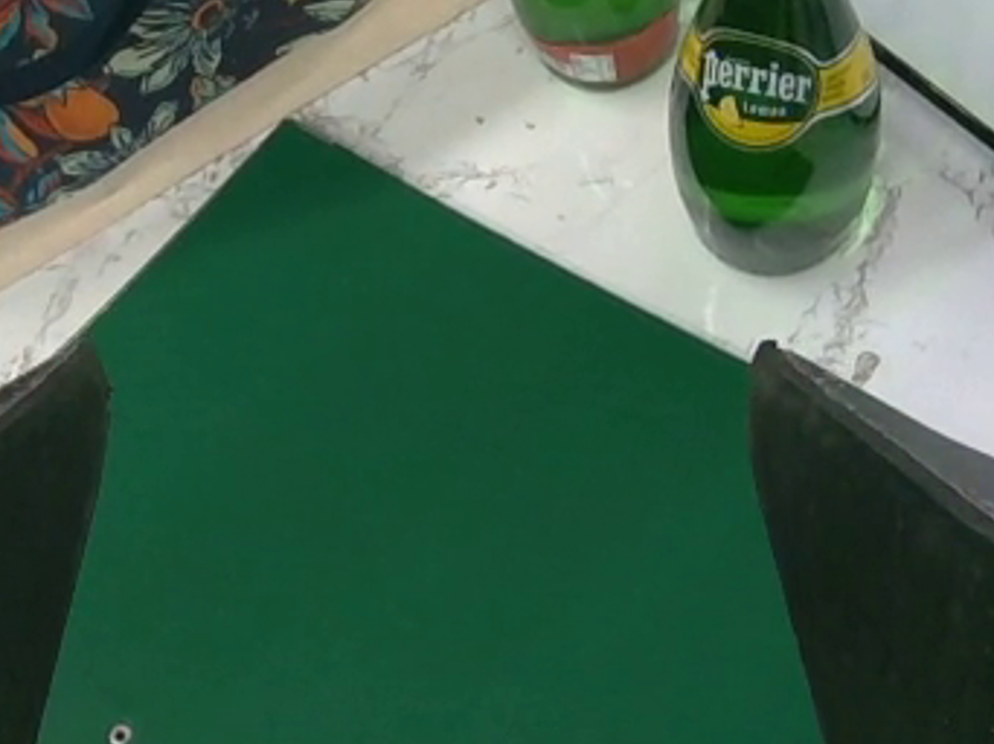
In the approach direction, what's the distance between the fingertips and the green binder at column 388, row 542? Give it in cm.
8.5cm
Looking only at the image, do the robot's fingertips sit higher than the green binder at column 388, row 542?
yes
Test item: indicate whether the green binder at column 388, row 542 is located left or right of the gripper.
left
